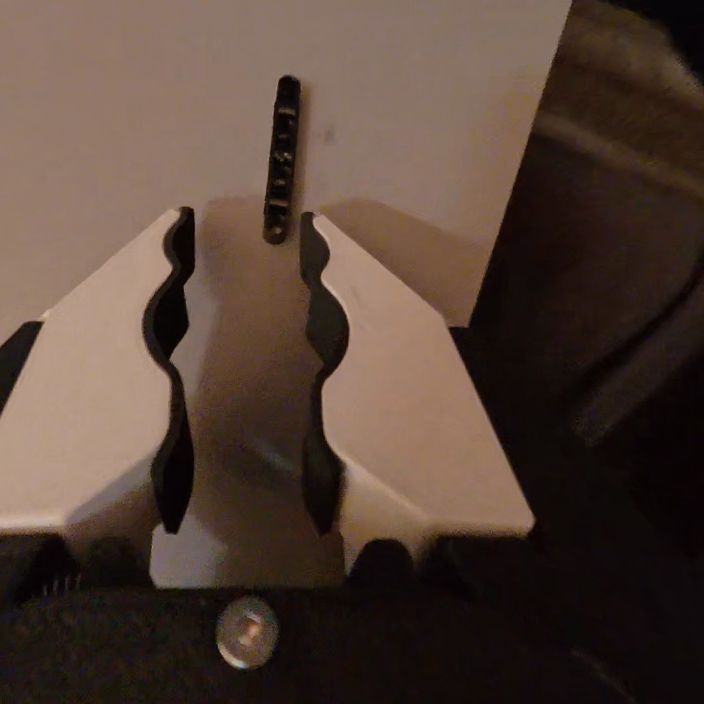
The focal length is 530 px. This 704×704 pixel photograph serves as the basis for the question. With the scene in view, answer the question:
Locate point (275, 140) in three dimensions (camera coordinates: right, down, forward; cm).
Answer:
(-2.4, -6.7, 15.6)

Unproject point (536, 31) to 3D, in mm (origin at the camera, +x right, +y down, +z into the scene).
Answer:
(66, -118, 191)

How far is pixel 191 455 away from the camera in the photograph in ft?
0.443

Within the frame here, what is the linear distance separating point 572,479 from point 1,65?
0.188 m

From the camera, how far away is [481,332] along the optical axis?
25.7cm

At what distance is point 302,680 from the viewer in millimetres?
52

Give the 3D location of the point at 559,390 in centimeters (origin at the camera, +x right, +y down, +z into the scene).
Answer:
(8.9, 1.4, 26.2)

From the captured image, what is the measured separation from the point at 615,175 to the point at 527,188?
0.053 meters

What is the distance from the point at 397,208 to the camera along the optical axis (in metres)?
0.169

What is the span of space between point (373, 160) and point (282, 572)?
0.409ft

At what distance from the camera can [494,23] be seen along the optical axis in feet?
0.616

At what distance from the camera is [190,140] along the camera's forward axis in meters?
0.155

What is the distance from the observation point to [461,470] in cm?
7.7

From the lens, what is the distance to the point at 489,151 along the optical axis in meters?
0.180

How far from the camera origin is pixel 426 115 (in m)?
0.176
